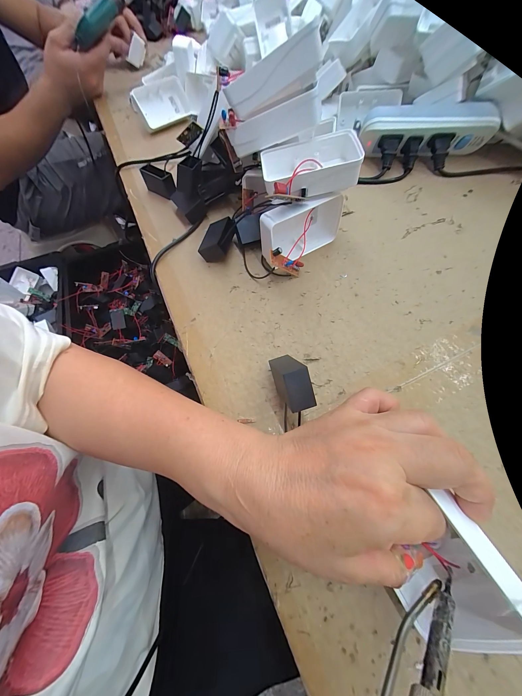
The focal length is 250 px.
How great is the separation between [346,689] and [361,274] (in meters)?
0.302

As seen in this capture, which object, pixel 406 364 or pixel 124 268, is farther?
pixel 124 268

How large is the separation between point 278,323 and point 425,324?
139 millimetres

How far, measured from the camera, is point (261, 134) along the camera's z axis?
0.239m

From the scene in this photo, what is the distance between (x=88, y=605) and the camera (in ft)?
0.610

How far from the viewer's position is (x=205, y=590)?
0.350m

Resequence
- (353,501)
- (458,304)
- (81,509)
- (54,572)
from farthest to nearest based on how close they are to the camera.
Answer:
(458,304), (81,509), (54,572), (353,501)

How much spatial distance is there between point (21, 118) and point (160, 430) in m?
0.819

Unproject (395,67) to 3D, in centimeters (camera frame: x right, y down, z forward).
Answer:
(19.7, -41.0, 36.9)

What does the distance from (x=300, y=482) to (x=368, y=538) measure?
3.4 cm

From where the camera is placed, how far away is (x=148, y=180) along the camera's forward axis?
34.7 centimetres

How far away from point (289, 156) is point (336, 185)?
0.067 metres

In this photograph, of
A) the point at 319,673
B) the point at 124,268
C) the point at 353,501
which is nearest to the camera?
the point at 353,501

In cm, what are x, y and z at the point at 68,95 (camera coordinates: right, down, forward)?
(-40.4, -53.1, 52.8)

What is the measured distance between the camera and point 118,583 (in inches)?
8.69

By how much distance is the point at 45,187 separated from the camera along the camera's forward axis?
0.710m

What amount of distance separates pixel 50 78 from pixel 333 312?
2.508ft

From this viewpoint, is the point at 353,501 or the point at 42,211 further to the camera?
the point at 42,211

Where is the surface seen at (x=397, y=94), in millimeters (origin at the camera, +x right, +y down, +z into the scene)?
(199, -368, 366)

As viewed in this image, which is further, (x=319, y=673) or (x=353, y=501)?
(x=319, y=673)

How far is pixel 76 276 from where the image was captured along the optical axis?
70.9cm

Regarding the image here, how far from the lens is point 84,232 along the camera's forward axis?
3.024 feet

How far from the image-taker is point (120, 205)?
860 millimetres
